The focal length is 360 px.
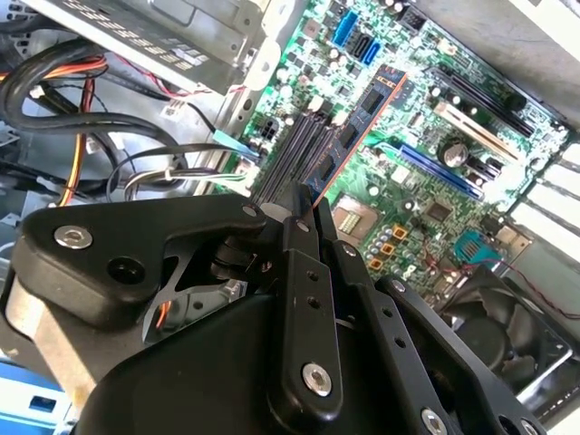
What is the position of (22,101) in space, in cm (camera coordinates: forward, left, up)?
(16.1, 12.1, 5.2)

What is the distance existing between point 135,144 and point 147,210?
21.6 cm

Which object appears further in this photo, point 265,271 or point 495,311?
point 495,311

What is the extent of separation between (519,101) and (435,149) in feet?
0.229

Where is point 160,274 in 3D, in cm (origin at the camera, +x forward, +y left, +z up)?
(7.1, 2.6, -1.1)

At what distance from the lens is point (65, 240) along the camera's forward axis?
67 mm

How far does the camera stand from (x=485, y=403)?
0.078 m

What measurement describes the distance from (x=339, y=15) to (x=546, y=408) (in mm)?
289

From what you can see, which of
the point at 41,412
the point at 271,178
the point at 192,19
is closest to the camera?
the point at 41,412

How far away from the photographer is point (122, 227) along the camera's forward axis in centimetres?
7.8

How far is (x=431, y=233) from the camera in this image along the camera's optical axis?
33.0 cm

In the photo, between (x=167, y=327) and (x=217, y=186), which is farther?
(x=167, y=327)

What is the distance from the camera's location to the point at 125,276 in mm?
69

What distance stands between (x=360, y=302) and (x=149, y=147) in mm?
242

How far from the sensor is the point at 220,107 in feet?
0.895

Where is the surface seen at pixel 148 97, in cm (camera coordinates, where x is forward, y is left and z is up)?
(26.4, 10.4, 8.8)

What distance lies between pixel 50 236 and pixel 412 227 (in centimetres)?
30.3

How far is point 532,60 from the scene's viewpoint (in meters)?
0.217

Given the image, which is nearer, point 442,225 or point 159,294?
point 159,294

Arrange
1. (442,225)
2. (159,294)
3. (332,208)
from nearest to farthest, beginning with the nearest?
(159,294) < (332,208) < (442,225)

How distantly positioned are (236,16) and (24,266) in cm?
23.5

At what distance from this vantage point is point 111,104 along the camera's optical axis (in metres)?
0.263

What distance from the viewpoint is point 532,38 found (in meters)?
0.191
